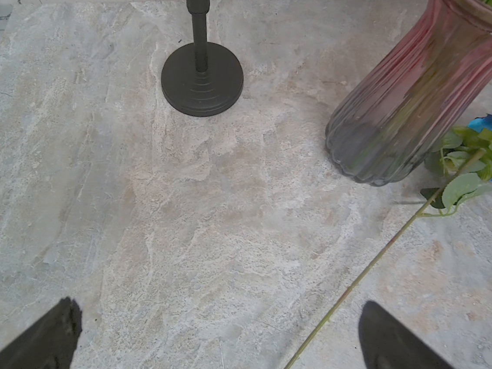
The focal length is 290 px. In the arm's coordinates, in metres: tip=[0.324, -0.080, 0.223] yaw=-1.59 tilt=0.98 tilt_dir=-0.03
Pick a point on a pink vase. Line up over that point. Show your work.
Pink vase: pixel (402, 108)
Where the gripper would land: (216, 316)
Error right in the picture ≈ 0.162 m
Error up in the picture ≈ 0.148 m
Picture right, in the arm's axes = (cos(yaw), sin(yaw)) = (cos(-1.59), sin(-1.59)) = (-0.019, -1.000)
Picture up, in the arm's axes = (-sin(yaw), cos(yaw)) = (1.000, -0.019)
Move = error right · picture right + error up · picture up = 0.162 · (-0.019, -1.000) + 0.148 · (1.000, -0.019) = (0.145, -0.165) m
Goal = tip + move = (0.324, -0.080) + (0.145, -0.165) = (0.469, -0.245) m
Distance to move = √(0.145² + (-0.165)²) = 0.220 m
Lined up already (within 0.02 m)? 0.220 ≥ 0.02, so no
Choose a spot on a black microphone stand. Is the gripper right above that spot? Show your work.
Black microphone stand: pixel (201, 79)
Where the gripper would land: (216, 316)
Error right in the picture ≈ -0.021 m
Error up in the picture ≈ 0.259 m
Picture right, in the arm's axes = (cos(yaw), sin(yaw)) = (cos(-1.59), sin(-1.59)) = (-0.019, -1.000)
Picture up, in the arm's axes = (-sin(yaw), cos(yaw)) = (1.000, -0.019)
Move = error right · picture right + error up · picture up = -0.021 · (-0.019, -1.000) + 0.259 · (1.000, -0.019) = (0.259, 0.016) m
Goal = tip + move = (0.324, -0.080) + (0.259, 0.016) = (0.583, -0.064) m
Distance to move = √(0.259² + 0.016²) = 0.259 m
Lined up (within 0.02 m)? 0.259 ≥ 0.02, so no
